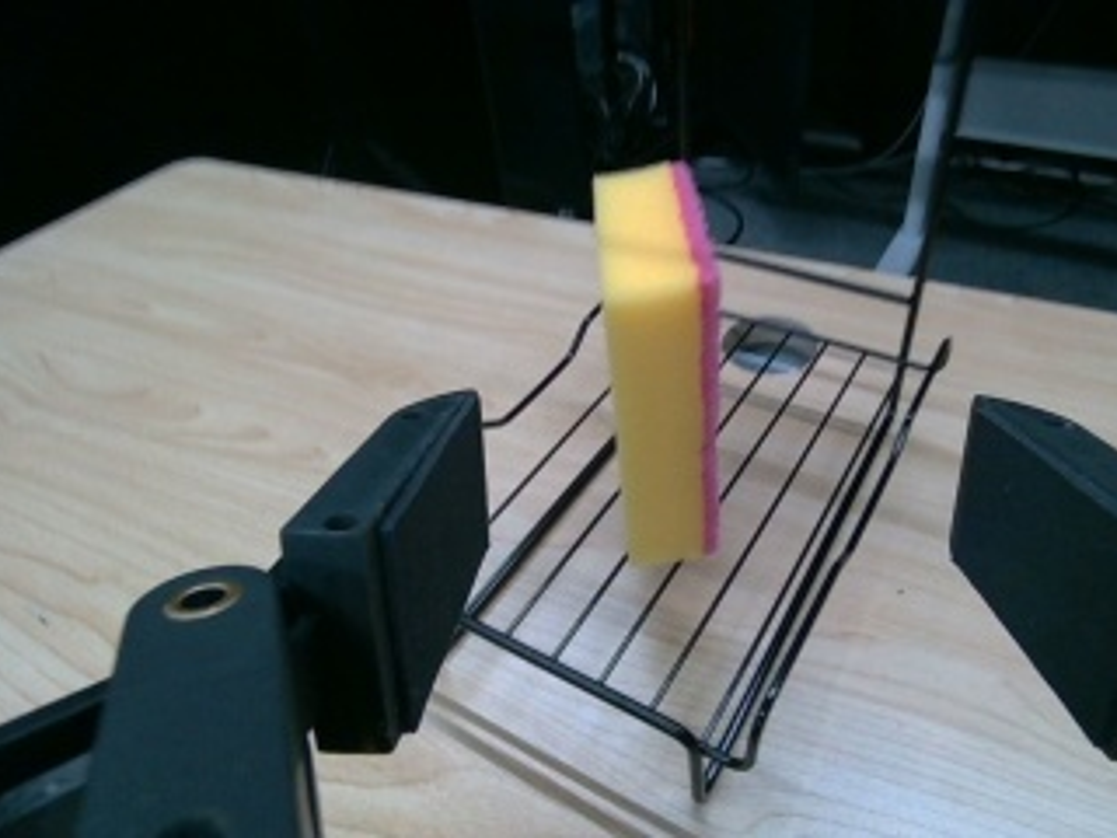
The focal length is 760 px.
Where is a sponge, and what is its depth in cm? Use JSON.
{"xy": [657, 260], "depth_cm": 19.4}
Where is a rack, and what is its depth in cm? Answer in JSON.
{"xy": [671, 637], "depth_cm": 27.5}
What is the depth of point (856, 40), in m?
1.693
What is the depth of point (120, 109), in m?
1.146
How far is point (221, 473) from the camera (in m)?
0.355
